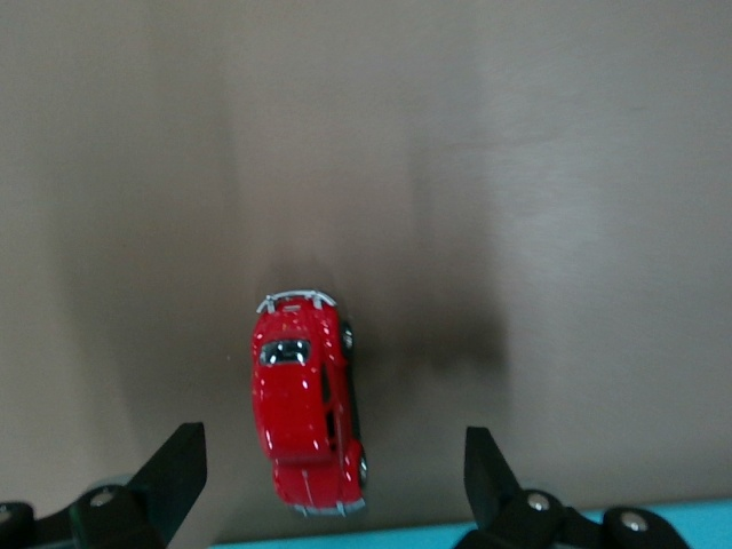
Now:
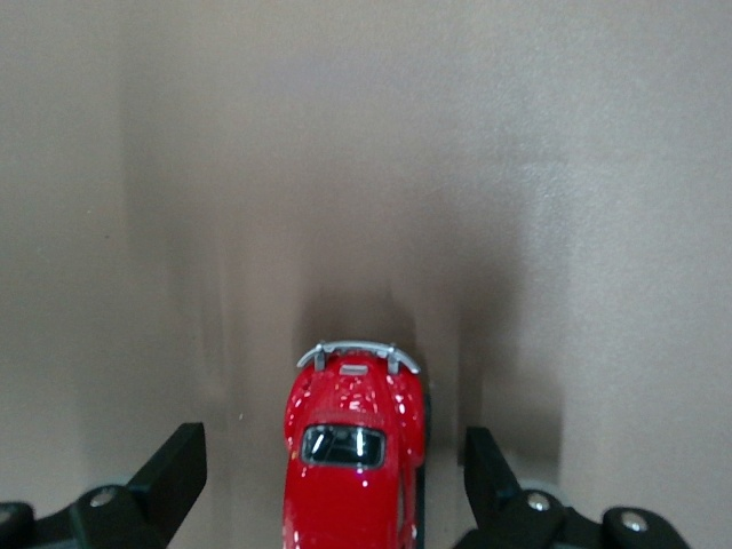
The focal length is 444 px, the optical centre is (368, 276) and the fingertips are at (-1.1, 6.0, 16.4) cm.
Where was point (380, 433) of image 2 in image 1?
[307, 343]
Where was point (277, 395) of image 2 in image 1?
[250, 337]
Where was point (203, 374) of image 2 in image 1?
[198, 331]
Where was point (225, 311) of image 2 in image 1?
[211, 281]
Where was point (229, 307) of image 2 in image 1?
[214, 277]
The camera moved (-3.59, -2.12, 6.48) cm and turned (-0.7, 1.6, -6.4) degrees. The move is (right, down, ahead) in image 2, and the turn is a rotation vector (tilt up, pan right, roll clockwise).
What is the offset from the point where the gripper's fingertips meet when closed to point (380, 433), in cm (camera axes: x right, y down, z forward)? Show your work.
Same point in image 1: (307, 343)
Lens distortion: small
With the camera's turn undone = (307, 343) rotated by (0.7, -1.6, 6.4) degrees = (288, 330)
Parallax in y = 330 - 433 = -103 px
Pixels from centre = 330 - 276 = 54 px
Depth = (focal length · move down - pixels from centre · move ahead) / parallax = (444 · (-2.12) - 54 · 6.48) / (-103) = (-941.28 - 349.92) / (-103) = -1291.2 / (-103) = 12.5 cm
Right of the camera = (x - centre x) · depth / focal length = (380 - 368) · 12.5 / 444 = 0.3 cm
Down from the camera = (y - centre y) · depth / focal length = (433 - 276) · 12.5 / 444 = 4.4 cm
Offset = (right, down, depth) - fingertips = (0.3, 4.4, 12.5) - (-1.1, 6.0, 16.4) = (1.4, -1.6, -3.9) cm
Between the fingers? no
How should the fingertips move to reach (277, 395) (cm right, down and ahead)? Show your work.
Same point in image 1: (250, 337)
Lens distortion: small
With the camera's turn undone = (250, 337) rotated by (0.7, -1.6, 6.4) degrees = (231, 318)
Parallax in y = 318 - 395 = -77 px
Pixels from centre = 318 - 276 = 42 px
Depth = (focal length · move down - pixels from centre · move ahead) / parallax = (444 · (-2.12) - 42 · 6.48) / (-77) = (-941.28 - 272.16) / (-77) = -1213.44 / (-77) = 15.8 cm
Right of the camera = (x - centre x) · depth / focal length = (277 - 368) · 15.8 / 444 = -3.2 cm
Down from the camera = (y - centre y) · depth / focal length = (395 - 276) · 15.8 / 444 = 4.2 cm
Offset = (right, down, depth) - fingertips = (-3.2, 4.2, 15.8) - (-1.1, 6.0, 16.4) = (-2.1, -1.8, -0.6) cm
Between the fingers? no
